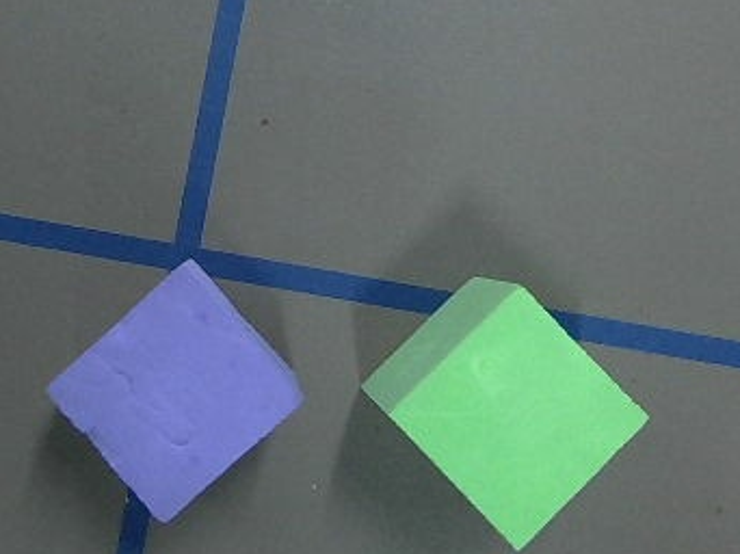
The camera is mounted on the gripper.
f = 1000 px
- Suppose a light puff of air blows the green cube at (511, 410) slightly toward the camera's left. Do the green cube at (511, 410) and the purple cube at (180, 388) end up closer together or further apart?
= closer together
- In 'from the camera, the green cube at (511, 410) is on the ___ of the purple cube at (180, 388)', which option is correct, right or left?
= right
